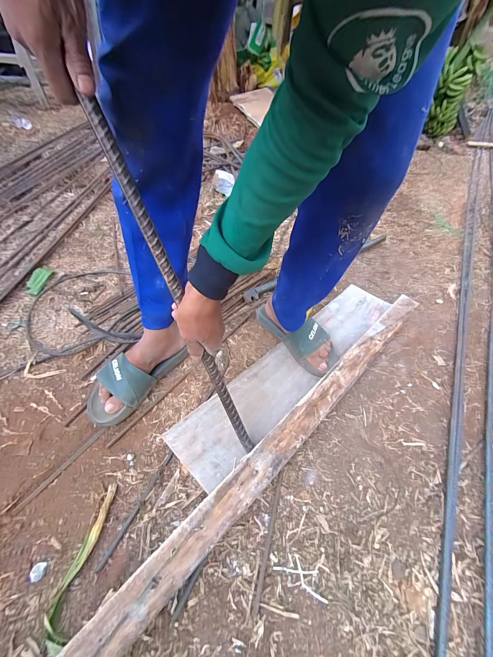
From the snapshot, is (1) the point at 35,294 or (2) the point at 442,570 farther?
(1) the point at 35,294

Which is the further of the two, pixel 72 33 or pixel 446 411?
pixel 446 411

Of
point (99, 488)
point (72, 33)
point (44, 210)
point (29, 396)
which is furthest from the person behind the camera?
point (44, 210)

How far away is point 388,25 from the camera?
0.586 ft

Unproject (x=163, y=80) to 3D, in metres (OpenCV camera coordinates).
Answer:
(-0.104, -0.308, 0.353)

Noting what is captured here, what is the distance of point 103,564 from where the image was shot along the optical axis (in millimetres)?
441

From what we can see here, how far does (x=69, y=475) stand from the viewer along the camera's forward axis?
52.0 centimetres

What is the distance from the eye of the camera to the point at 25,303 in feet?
2.48

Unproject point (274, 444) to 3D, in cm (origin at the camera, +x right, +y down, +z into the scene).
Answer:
(5.1, 21.1, 51.6)

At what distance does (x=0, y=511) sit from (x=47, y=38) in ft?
2.14

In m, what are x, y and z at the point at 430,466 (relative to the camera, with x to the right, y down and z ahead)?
(0.374, 0.280, 0.576)

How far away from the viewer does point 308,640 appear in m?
0.40

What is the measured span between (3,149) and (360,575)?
7.016 ft

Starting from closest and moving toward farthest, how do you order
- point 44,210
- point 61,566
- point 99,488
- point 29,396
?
point 61,566 < point 99,488 < point 29,396 < point 44,210

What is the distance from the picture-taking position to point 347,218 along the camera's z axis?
1.319 feet

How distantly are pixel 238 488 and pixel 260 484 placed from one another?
4.1 centimetres

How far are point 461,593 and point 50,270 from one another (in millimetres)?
1165

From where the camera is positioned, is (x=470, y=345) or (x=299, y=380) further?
(x=470, y=345)

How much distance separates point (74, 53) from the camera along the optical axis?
0.28 meters

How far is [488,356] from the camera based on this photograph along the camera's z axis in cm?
79.8

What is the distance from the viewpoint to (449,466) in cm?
56.9

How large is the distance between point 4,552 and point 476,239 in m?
1.94

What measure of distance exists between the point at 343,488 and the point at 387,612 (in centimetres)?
16.9
